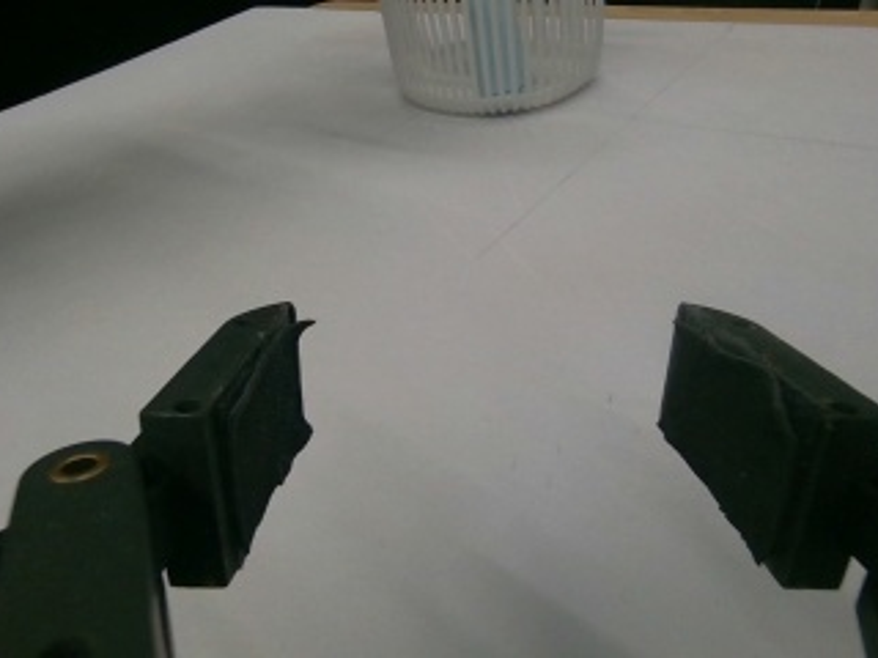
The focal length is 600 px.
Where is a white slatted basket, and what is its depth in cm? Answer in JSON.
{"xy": [489, 56], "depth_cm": 30.2}
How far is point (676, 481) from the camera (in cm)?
14.9
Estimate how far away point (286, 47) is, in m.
0.51
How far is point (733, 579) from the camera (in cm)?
12.9
